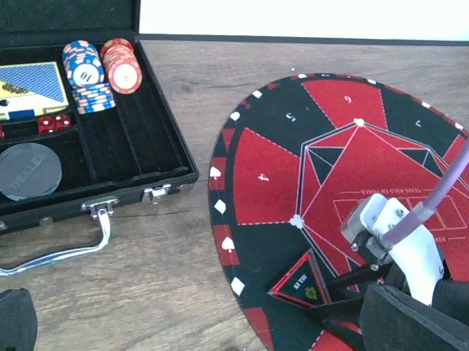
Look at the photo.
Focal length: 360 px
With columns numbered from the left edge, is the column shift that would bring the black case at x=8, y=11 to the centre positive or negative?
positive
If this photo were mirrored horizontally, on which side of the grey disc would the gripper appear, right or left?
left
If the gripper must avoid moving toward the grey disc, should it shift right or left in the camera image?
right
